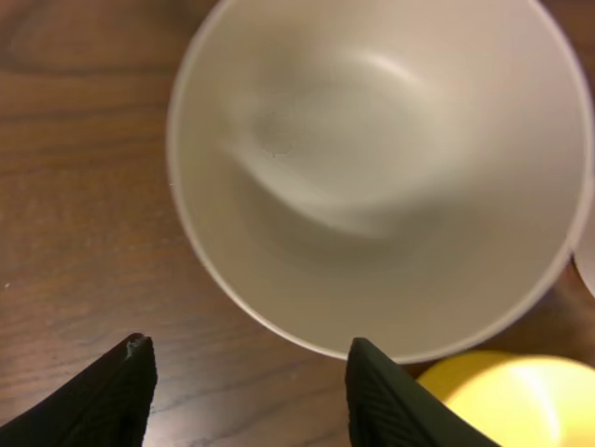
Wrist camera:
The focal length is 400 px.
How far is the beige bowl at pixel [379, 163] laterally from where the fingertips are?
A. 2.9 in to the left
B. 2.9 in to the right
B
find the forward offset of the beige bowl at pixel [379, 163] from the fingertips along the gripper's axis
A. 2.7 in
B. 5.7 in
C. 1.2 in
B
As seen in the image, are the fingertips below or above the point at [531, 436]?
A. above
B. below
A
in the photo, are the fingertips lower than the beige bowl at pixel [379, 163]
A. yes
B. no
A
